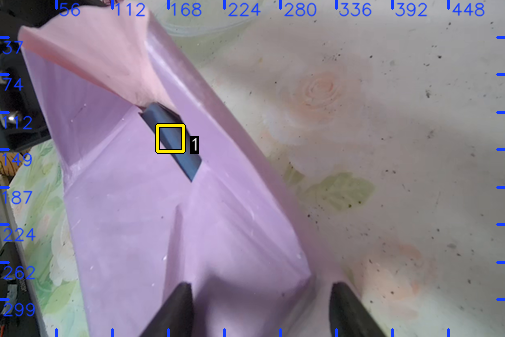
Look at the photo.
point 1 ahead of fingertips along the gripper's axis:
54 mm
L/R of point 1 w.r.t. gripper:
left
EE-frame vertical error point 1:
up: 31 mm
